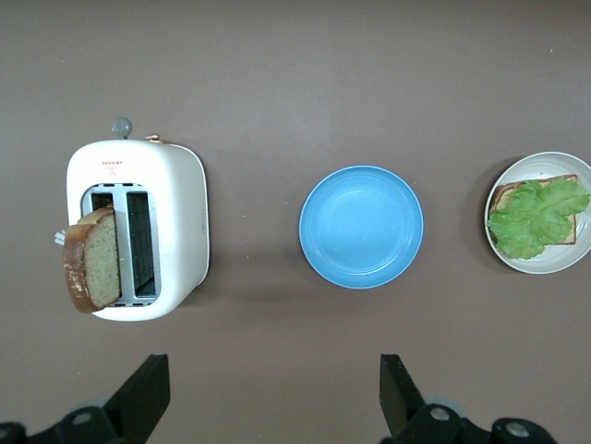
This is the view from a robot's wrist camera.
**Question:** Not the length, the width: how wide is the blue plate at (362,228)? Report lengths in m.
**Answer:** 0.198

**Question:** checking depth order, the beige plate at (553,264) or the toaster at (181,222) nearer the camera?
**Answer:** toaster

